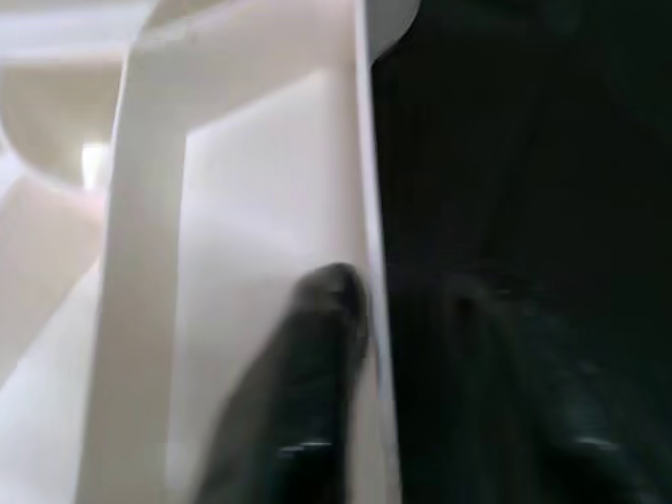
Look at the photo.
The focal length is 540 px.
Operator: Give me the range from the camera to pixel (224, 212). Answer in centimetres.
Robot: 15.1 centimetres
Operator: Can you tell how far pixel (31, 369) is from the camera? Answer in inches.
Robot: 5.5 inches
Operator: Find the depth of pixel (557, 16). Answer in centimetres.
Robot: 18.0 centimetres
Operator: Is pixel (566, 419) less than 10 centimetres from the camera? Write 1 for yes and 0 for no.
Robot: 1
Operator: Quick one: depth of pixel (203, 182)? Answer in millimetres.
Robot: 157 millimetres
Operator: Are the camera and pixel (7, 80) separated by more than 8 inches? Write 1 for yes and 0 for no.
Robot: 0
